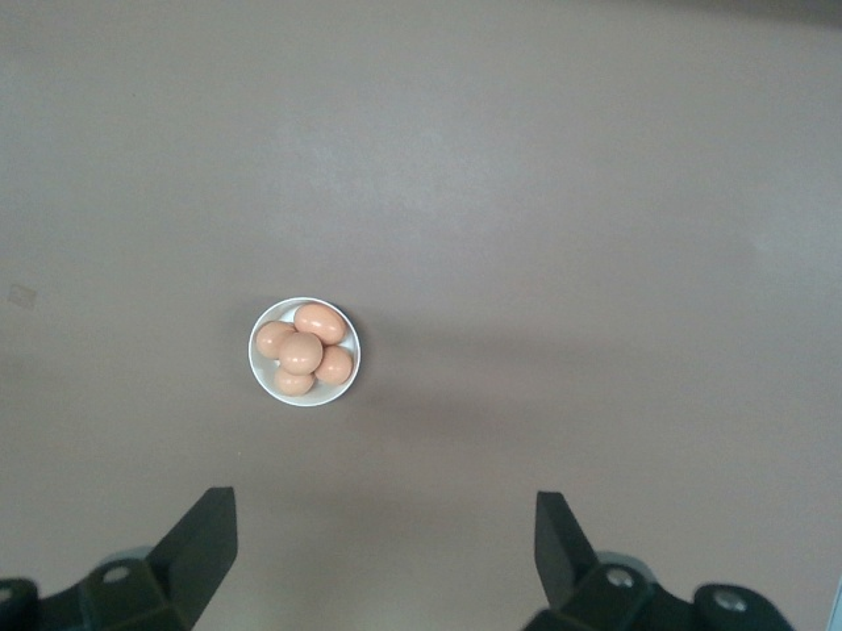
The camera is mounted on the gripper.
Which would use up more space in a suitcase: the orange-brown egg at pixel (299, 354) or the bowl at pixel (265, 367)?

The bowl

A tally swapped the sizes of the two items. Which item, the bowl at pixel (265, 367) or the orange-brown egg at pixel (299, 354), did it record as the small one?

The bowl

